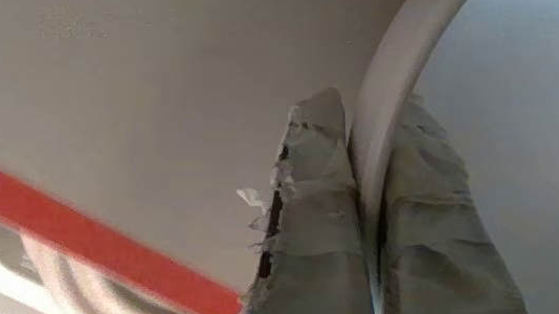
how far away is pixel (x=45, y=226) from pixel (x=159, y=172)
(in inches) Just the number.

1.1

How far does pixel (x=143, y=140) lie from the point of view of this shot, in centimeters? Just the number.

15.3

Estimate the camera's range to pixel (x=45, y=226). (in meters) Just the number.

0.147

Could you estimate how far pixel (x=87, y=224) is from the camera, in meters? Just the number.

0.150

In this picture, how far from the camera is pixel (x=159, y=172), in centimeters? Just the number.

15.5

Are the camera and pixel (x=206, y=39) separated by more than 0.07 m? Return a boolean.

true

